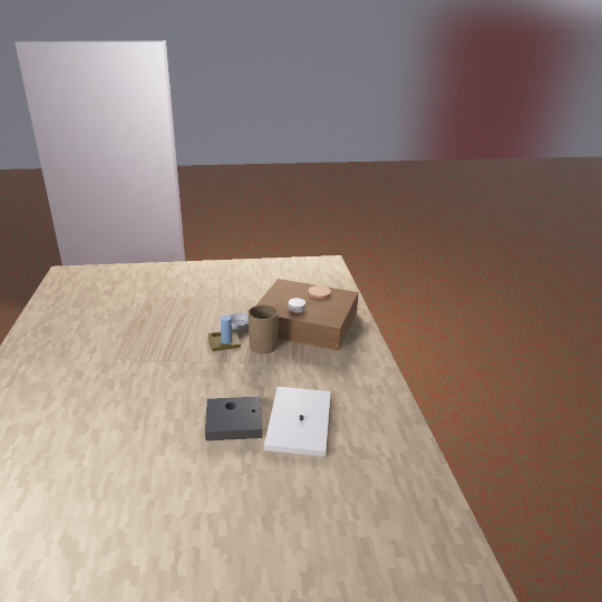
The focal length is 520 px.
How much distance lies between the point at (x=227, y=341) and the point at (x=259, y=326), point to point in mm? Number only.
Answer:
89
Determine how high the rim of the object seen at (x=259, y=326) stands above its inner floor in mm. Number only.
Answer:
79
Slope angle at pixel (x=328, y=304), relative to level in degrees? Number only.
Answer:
0
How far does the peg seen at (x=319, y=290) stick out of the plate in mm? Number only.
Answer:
7
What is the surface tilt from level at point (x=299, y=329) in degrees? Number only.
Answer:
90
